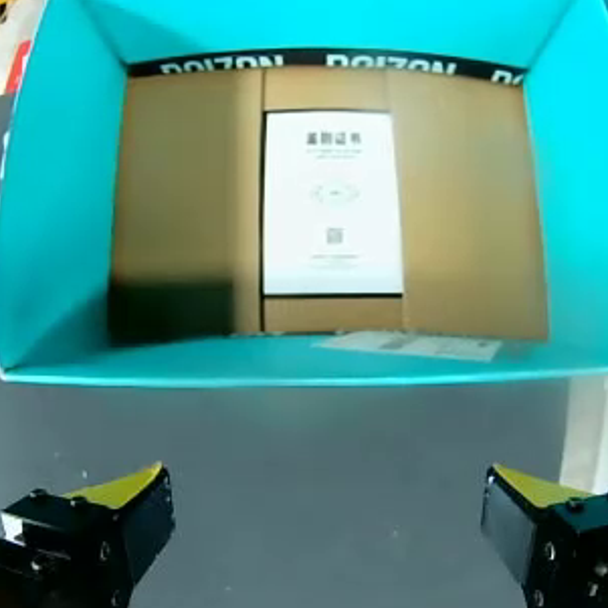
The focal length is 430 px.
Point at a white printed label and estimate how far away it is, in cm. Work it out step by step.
Pixel: (330, 203)
Edge pixels: (263, 204), (398, 204)
Size in the image = 398 − 263 = 135 px
Actual size ≈ 11.3 cm
Distance = focal length × actual size ÷ size in the image = 430 × 11.3 ÷ 135 = 36.0 cm
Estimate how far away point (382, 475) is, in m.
0.352
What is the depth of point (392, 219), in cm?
34.5
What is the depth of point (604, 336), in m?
0.264
